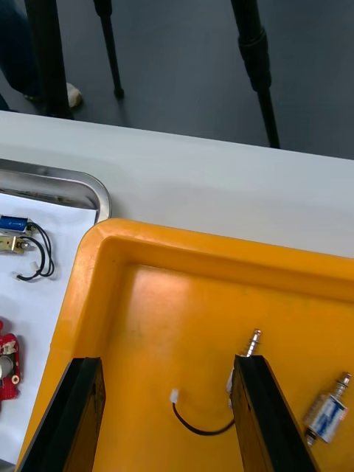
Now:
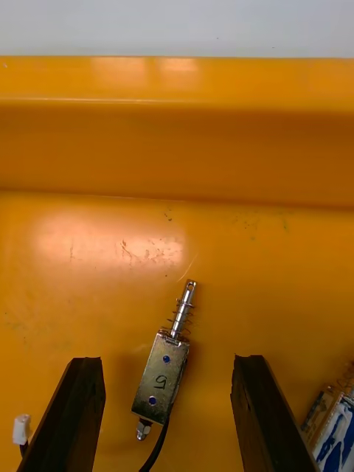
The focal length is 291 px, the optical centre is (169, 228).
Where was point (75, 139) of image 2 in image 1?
[222, 264]
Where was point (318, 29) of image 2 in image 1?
[328, 195]
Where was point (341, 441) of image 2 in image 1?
[327, 415]
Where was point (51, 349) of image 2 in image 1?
[179, 358]
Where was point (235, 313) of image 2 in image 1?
[277, 348]
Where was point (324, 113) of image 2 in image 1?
[329, 276]
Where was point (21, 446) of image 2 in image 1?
[173, 403]
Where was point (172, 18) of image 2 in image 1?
[249, 176]
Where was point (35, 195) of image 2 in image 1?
[170, 271]
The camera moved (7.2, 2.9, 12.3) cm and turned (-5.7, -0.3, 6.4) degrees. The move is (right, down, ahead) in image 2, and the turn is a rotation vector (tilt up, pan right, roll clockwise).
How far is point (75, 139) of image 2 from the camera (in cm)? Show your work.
Same point in image 1: (222, 264)
Lens distortion: small
Without the rotation = (222, 264) rotated by (5.7, 0.3, -6.4) degrees = (225, 229)
Parallax in x = 225 − 75 = 150 px
Pixels from centre = 225 − 169 = 56 px
Depth = (focal length × move right − pixels from centre × move ahead) / parallax = (291 × 7.2 − 56 × 12.3) / 150 = (2095.2 − 688.8) / 150 = 1406.4 / 150 = 9.4 cm
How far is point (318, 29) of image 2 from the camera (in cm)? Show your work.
Same point in image 1: (328, 195)
Lens distortion: too large to triangulate
Depth by eye ≈ 15.2 cm
